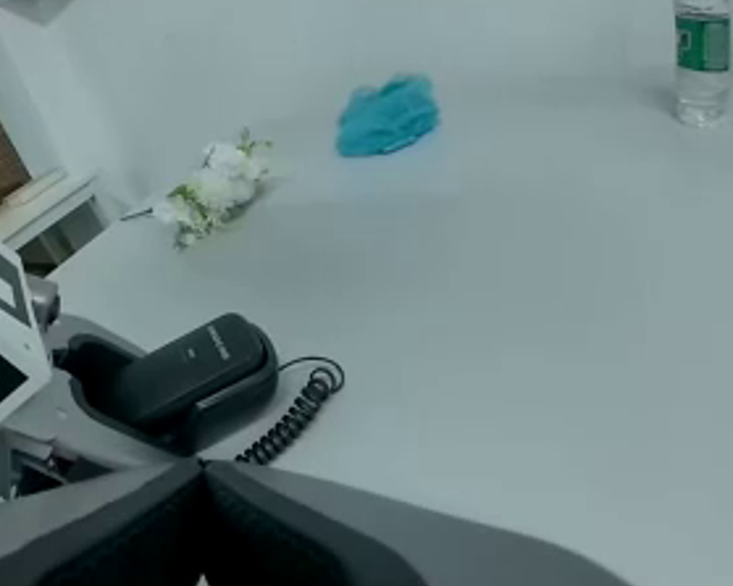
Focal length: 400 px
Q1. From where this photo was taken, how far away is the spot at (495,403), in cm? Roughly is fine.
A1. 23 cm.

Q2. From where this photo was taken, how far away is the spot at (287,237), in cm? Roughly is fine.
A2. 41 cm.

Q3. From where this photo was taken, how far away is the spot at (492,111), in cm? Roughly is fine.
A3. 57 cm.

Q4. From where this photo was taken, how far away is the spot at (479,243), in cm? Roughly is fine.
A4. 34 cm.

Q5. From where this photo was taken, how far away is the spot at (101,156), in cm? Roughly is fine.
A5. 121 cm.

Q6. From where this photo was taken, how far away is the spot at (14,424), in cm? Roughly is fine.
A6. 12 cm.

